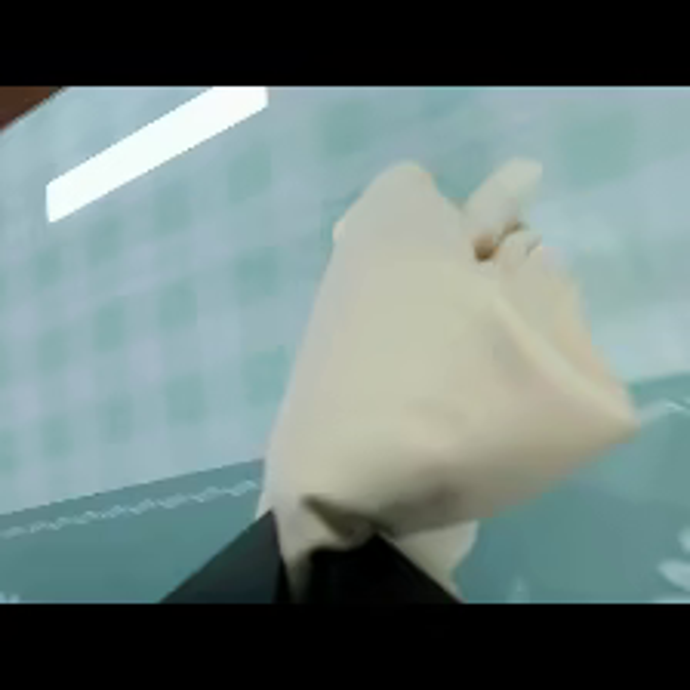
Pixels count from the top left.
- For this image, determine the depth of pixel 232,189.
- That's 52.7 centimeters.
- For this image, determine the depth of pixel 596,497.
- That's 38.9 centimeters.
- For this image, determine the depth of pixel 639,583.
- That's 37.6 centimeters.
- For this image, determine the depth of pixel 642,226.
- That's 38.0 centimeters.
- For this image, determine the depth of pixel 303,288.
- That's 49.3 centimeters.
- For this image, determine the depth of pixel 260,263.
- That's 51.3 centimeters.
